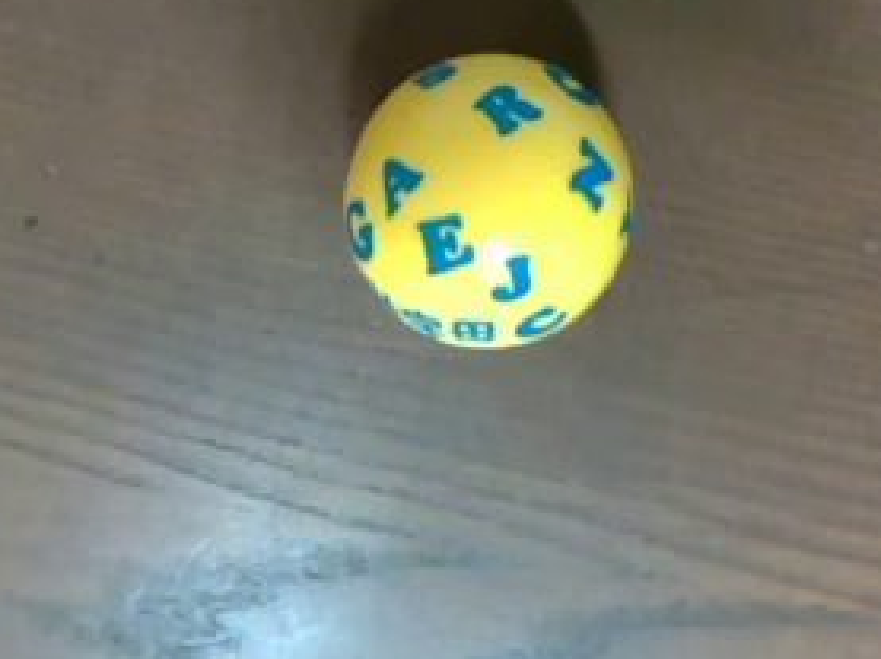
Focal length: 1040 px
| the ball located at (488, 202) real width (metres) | 0.060 |
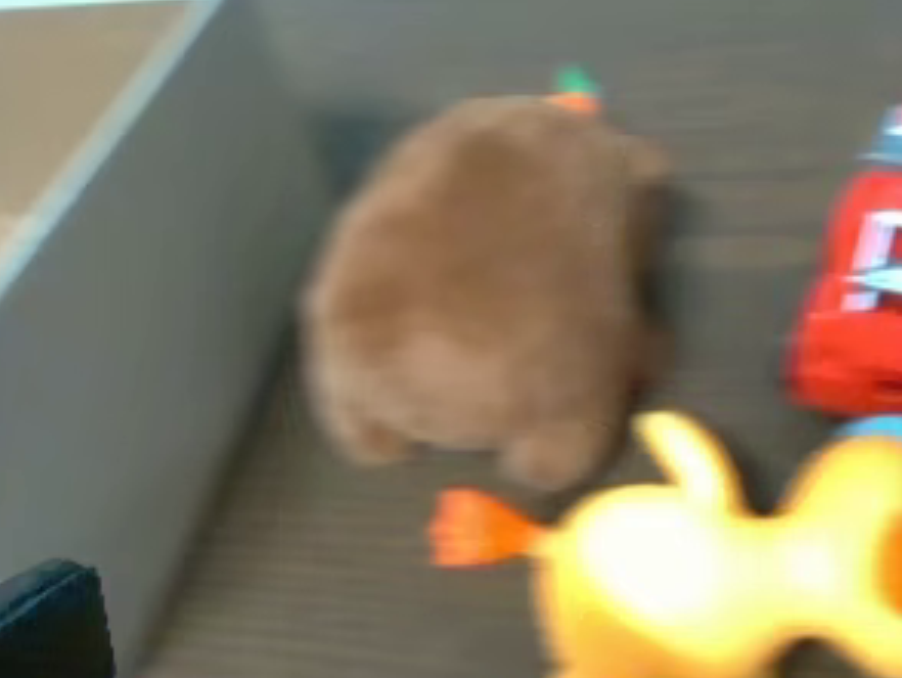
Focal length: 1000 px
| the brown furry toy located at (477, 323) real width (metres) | 0.084 |
